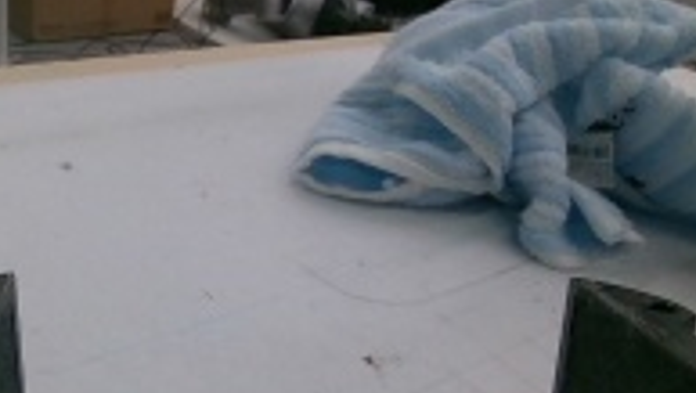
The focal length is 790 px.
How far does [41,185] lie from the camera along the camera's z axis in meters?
0.298

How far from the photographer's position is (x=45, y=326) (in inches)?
8.78

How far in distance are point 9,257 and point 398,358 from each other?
5.25 inches

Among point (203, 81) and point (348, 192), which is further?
point (203, 81)

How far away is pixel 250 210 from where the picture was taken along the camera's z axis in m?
0.317

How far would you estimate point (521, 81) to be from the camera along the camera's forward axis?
0.344 meters

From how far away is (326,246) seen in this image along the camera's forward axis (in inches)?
11.98

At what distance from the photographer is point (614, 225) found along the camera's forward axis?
1.121 feet

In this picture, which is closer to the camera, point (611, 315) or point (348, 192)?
point (611, 315)

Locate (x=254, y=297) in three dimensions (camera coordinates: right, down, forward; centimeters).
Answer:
(-3.2, 3.4, 26.2)

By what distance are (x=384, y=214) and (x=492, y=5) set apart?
122 millimetres

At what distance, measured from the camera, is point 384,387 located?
23.6 cm

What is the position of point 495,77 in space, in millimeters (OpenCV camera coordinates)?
(58, -47, 341)

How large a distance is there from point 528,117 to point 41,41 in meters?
2.292

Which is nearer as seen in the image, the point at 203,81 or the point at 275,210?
the point at 275,210

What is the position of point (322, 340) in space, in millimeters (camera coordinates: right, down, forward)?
(-8, 46, 250)

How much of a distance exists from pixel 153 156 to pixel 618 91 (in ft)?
0.650

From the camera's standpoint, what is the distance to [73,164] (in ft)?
1.050

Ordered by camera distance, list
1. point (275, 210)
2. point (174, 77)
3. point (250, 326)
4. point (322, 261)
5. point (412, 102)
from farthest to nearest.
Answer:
point (174, 77) > point (412, 102) > point (275, 210) > point (322, 261) > point (250, 326)

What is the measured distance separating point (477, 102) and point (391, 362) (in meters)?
0.130

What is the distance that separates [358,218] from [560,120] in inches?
3.86

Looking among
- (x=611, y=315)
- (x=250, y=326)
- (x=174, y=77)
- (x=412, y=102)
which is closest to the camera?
(x=611, y=315)

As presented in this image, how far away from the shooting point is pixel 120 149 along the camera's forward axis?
341 mm
